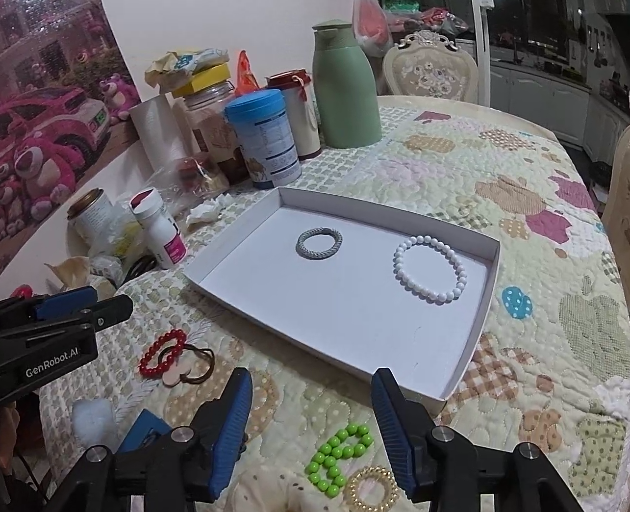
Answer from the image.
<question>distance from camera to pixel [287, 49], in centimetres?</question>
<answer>Somewhere near 86.3 cm.</answer>
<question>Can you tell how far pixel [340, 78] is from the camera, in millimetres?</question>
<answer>It's about 532 mm away.</answer>
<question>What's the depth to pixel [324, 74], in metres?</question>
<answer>I'd say 0.537 m.</answer>
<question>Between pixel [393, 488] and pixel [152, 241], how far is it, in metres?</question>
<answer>Roughly 0.430 m.</answer>
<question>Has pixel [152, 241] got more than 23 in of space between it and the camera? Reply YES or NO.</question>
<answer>NO</answer>
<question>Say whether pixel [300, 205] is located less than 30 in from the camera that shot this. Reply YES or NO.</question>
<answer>YES</answer>
